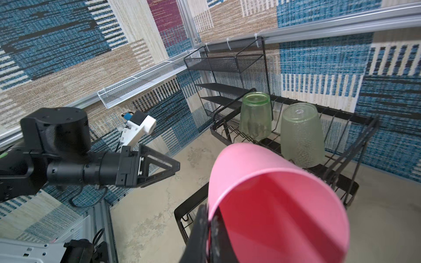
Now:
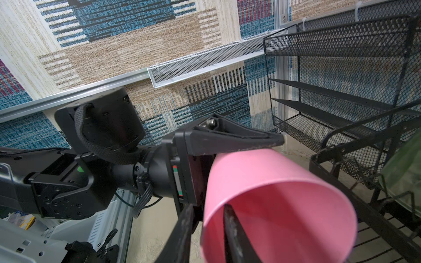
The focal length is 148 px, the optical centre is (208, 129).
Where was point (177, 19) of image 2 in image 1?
[113, 51]
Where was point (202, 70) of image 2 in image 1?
[144, 87]
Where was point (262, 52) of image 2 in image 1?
[186, 67]
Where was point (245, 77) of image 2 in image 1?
[179, 85]
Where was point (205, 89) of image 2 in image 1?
[150, 99]
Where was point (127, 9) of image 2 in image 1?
[65, 48]
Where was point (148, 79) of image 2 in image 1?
[99, 101]
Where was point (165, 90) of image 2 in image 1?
[115, 107]
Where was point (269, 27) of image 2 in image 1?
[188, 46]
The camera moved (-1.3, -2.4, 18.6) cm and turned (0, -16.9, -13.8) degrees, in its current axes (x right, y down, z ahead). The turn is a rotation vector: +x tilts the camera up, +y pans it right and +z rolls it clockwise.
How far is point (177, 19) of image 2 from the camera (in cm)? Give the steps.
Match in image 1: (113, 51)
Lens distortion: small, but non-square pixels can throw off triangulation
Depth by eye ~ 45.6 cm
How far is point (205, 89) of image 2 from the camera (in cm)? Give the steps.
Match in image 1: (150, 99)
Lens distortion: small
With the camera's turn undone = (150, 99) rotated by (0, 16.9, 13.8) degrees = (204, 94)
Parallax in y = 94 - 89 = 5 px, too small to triangulate
Depth by eye ~ 56.1 cm
